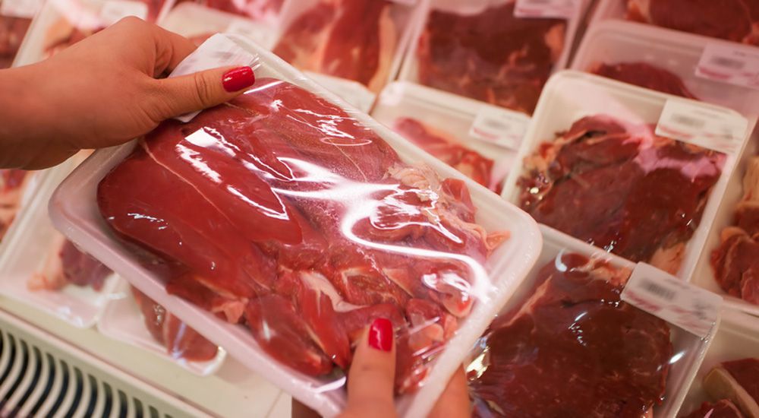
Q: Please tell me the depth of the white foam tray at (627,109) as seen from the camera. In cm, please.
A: 66.1 centimeters
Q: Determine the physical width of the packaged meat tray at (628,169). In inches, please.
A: 6.2 inches
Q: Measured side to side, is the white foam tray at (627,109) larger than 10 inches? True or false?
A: false
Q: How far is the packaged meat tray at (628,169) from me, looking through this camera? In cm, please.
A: 61.0 centimeters
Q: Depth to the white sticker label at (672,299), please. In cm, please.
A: 51.4 centimeters
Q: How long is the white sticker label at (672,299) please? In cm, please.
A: 6.2 centimeters
